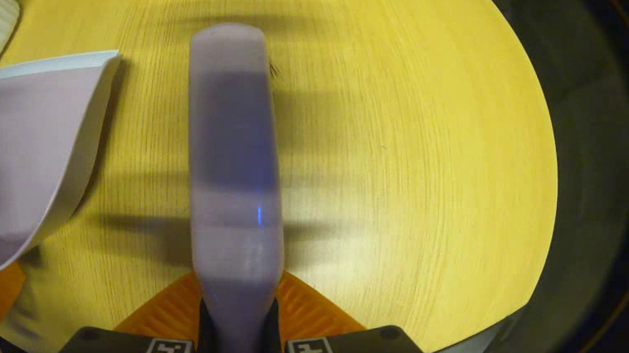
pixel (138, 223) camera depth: 5 in
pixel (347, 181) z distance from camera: 6 in
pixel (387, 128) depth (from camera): 6 in
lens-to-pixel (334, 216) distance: 6 in
